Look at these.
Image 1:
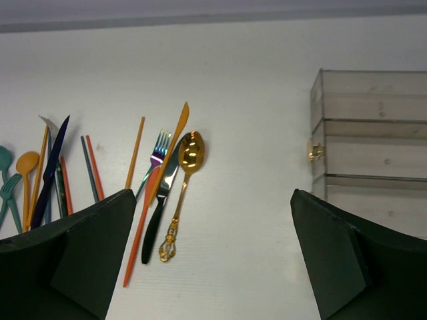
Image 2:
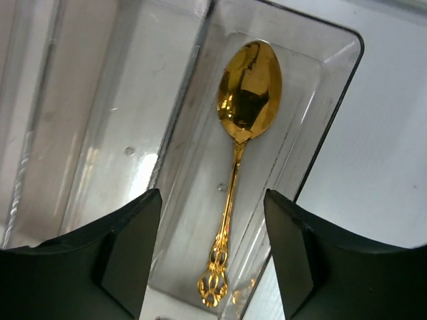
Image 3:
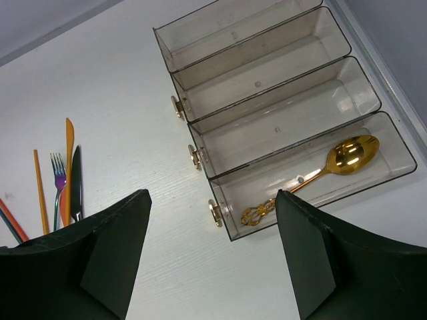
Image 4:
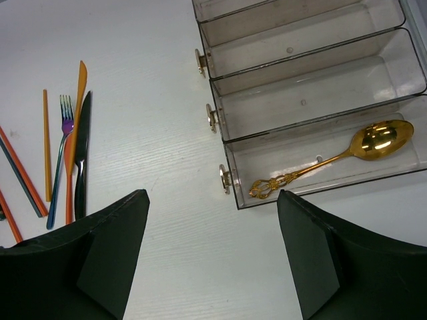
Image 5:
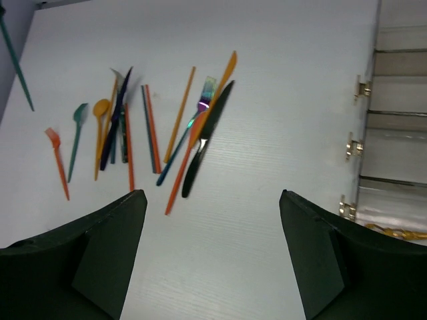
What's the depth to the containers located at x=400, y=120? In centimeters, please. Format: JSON {"value_cm": 32.0}
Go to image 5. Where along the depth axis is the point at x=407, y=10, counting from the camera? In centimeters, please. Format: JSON {"value_cm": 37.0}
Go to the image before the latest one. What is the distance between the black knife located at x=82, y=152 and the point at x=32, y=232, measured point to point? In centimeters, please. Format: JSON {"value_cm": 15.0}
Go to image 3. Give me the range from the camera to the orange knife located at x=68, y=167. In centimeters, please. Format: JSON {"value_cm": 43.6}
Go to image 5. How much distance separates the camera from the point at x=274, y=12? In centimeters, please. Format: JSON {"value_cm": 45.1}
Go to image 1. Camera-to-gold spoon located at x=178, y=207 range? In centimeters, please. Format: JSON {"value_cm": 40.8}
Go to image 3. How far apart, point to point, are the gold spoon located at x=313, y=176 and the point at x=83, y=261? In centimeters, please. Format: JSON {"value_cm": 33.2}
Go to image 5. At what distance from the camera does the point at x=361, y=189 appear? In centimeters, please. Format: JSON {"value_cm": 34.4}
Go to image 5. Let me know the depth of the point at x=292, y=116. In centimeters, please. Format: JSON {"value_cm": 40.0}
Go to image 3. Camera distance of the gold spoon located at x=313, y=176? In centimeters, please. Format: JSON {"value_cm": 35.7}
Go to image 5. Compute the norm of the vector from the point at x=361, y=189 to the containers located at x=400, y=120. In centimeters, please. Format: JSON {"value_cm": 9.8}
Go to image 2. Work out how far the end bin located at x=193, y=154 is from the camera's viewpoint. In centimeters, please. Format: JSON {"value_cm": 20.4}
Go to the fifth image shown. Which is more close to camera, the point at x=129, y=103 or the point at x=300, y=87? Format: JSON {"value": "point at x=300, y=87"}
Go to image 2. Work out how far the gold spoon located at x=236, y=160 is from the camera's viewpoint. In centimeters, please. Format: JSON {"value_cm": 19.7}
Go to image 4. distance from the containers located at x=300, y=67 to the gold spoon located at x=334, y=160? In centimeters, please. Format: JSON {"value_cm": 12.7}
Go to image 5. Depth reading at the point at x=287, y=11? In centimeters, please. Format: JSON {"value_cm": 44.1}
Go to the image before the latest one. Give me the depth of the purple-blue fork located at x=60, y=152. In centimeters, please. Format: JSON {"value_cm": 41.4}
